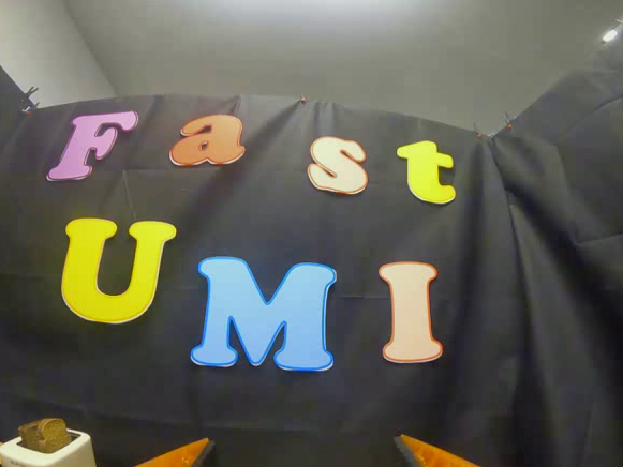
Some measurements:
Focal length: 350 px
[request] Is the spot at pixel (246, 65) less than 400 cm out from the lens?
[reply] yes
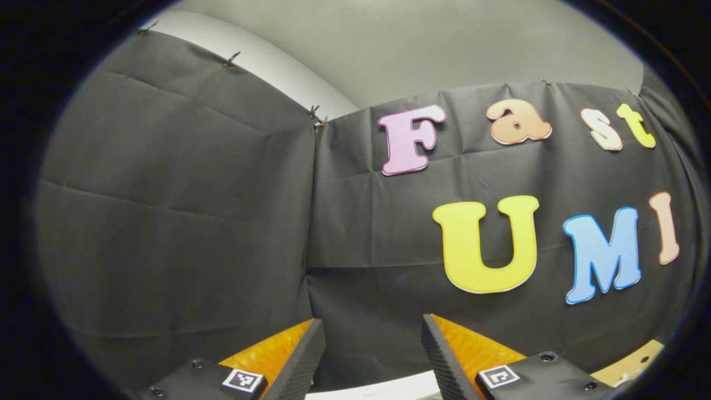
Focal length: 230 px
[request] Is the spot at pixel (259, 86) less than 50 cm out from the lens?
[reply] no
